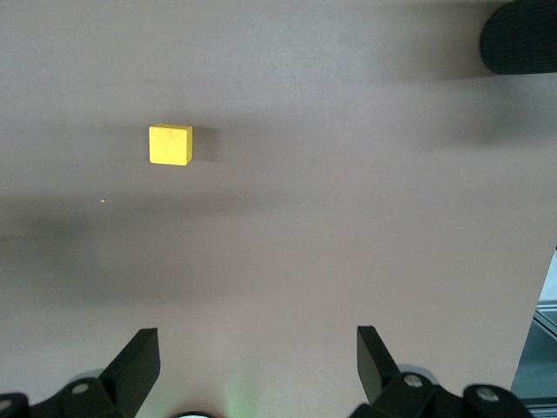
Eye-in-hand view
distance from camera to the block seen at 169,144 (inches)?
Approx. 17.5 in.
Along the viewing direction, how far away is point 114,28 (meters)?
Approx. 0.443 m.
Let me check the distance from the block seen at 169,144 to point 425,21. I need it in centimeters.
Approx. 39.2 cm.
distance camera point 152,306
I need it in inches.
Approx. 23.0 in.
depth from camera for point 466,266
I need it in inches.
Approx. 23.6 in.
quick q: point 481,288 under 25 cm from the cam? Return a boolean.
False
